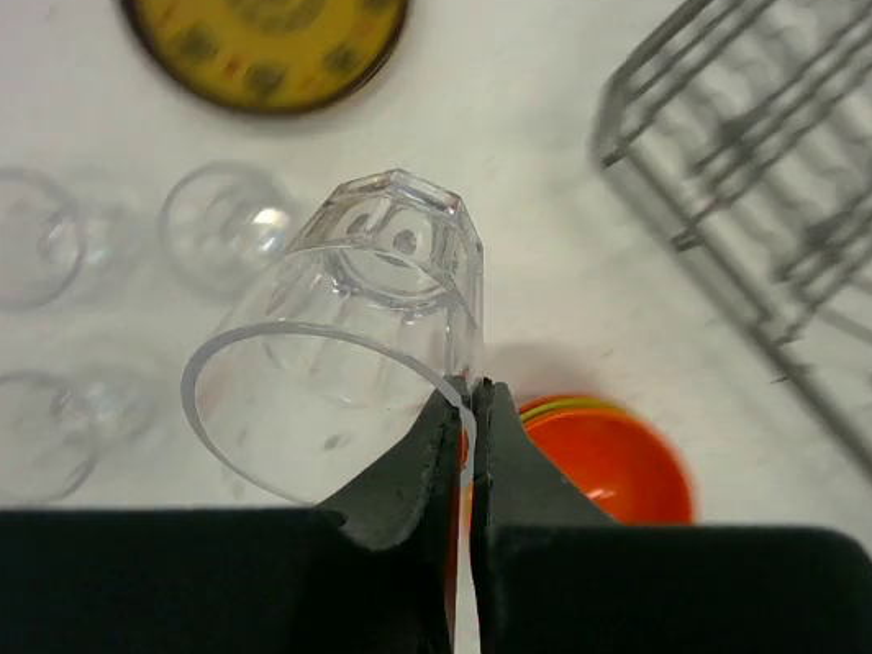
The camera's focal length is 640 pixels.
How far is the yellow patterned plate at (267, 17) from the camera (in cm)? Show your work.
Real span ≈ 14.0 cm
Edges: (128, 18), (404, 18)
Apparent span = 404 - 128 = 276 px
Depth = focal length × real span / apparent span = 640 × 14.0 / 276 = 32.5 cm
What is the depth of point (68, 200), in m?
0.35
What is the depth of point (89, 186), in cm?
35.5
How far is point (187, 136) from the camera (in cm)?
35.7
